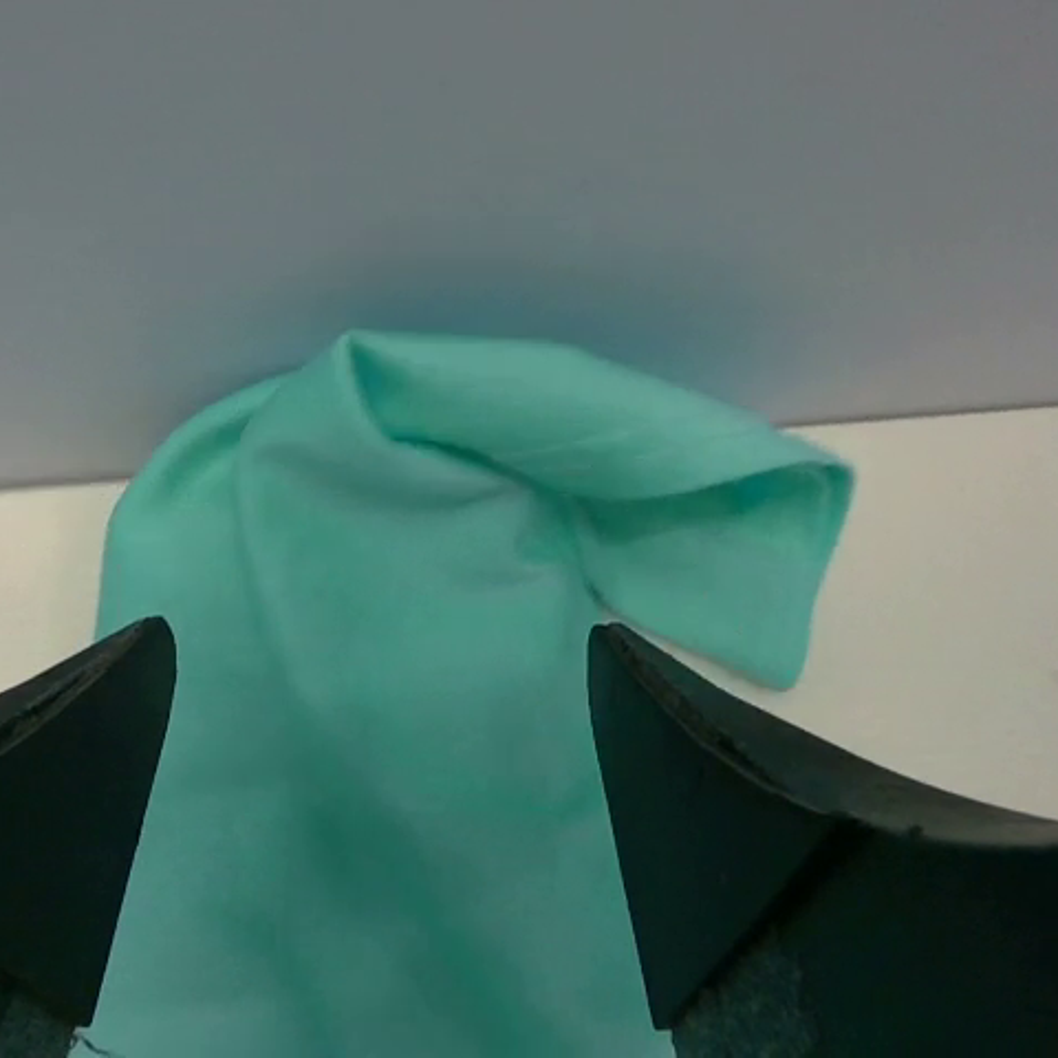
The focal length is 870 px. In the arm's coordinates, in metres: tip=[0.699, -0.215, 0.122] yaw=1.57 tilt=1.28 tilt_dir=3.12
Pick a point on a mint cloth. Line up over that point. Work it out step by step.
Mint cloth: at (419, 649)
Going straight down, the gripper lands at: (367, 728)
Gap right in the picture: about 0.013 m
Gap up in the picture: about 0.021 m
Picture right, in the arm's axes = (cos(yaw), sin(yaw)) = (cos(1.57), sin(1.57)) = (0.001, 1.000)
Picture up, in the arm's axes = (-sin(yaw), cos(yaw)) = (-1.000, 0.001)
Move = gap right * picture right + gap up * picture up = 0.013 * (0.001, 1.000) + 0.021 * (-1.000, 0.001) = (-0.021, 0.013) m
Goal = tip + move = (0.699, -0.215) + (-0.021, 0.013) = (0.678, -0.202) m
Length of the move = sqrt((-0.021)^2 + 0.013^2) = 0.025 m
Lined up to begin with (within 0.02 m)? 0.025 >= 0.02, so no
